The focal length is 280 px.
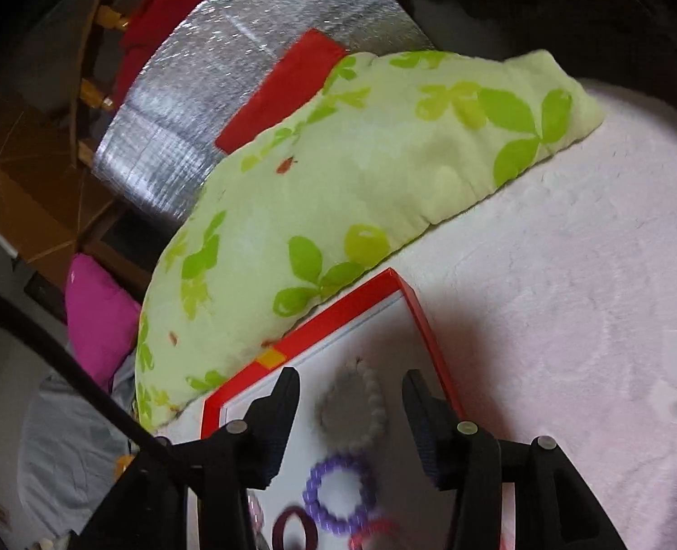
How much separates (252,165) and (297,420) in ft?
1.184

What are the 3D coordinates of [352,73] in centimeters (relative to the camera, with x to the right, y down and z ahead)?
(2.0, -33.0, 36.5)

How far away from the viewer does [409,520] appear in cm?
10.1

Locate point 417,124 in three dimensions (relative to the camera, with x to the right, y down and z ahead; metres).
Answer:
(0.058, -0.114, 0.181)

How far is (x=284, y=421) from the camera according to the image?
85mm

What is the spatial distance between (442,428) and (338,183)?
177 millimetres

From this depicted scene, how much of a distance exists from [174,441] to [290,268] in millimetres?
404

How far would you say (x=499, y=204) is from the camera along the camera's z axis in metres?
0.193

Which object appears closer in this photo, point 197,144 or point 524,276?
point 524,276

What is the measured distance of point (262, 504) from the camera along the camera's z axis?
0.547 ft

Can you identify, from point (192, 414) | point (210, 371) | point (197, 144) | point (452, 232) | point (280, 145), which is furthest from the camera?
point (197, 144)

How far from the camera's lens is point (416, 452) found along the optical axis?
4.99 inches

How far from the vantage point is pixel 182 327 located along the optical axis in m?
0.298

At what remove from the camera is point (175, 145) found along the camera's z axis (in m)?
0.674

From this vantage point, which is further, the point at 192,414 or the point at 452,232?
the point at 192,414

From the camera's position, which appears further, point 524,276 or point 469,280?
point 469,280

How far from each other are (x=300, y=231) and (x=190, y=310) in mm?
173

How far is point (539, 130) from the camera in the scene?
0.496 ft

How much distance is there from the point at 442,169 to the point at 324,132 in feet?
0.329

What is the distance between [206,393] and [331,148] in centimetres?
36.9

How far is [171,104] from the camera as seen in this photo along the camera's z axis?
577mm

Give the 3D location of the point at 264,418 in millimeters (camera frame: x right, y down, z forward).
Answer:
(-25, 47, 81)

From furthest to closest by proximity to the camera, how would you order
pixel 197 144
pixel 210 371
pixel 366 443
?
1. pixel 197 144
2. pixel 210 371
3. pixel 366 443
